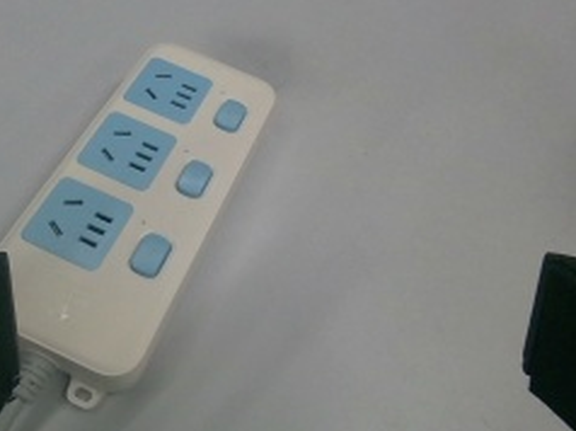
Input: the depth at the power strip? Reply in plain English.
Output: Depth: 20.9 centimetres.
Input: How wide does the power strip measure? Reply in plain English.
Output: Best guess: 6.9 centimetres.
